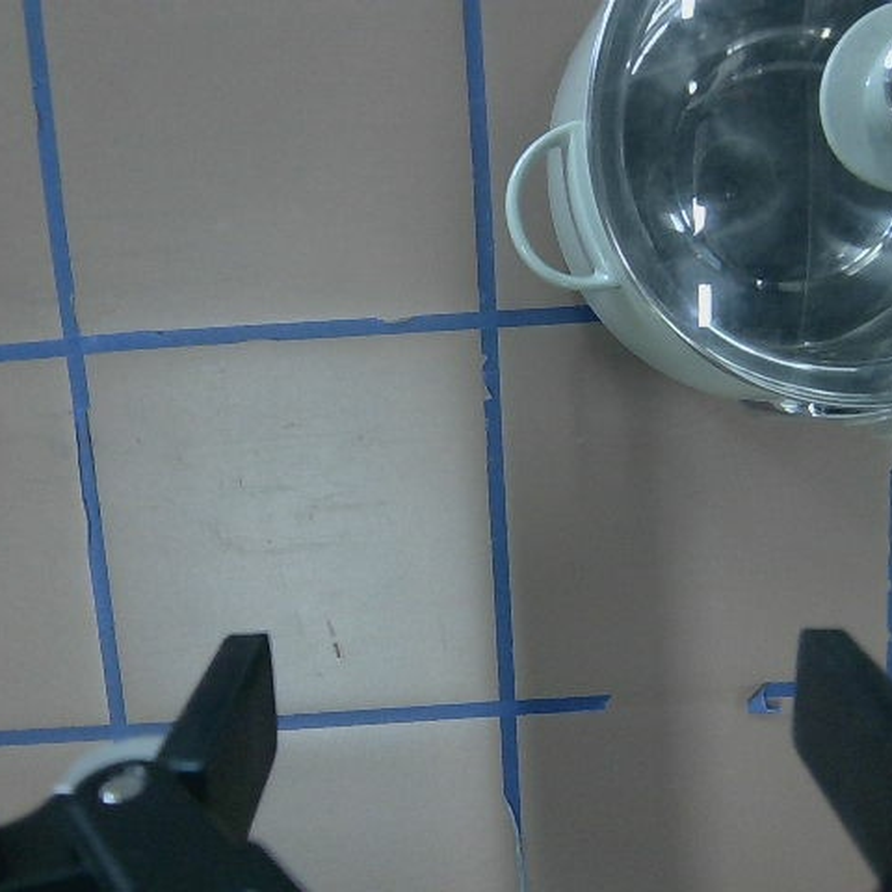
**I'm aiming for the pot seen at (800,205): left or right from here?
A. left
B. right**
B

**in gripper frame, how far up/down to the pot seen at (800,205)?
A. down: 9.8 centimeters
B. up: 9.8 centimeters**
B

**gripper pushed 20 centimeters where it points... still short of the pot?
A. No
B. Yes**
B

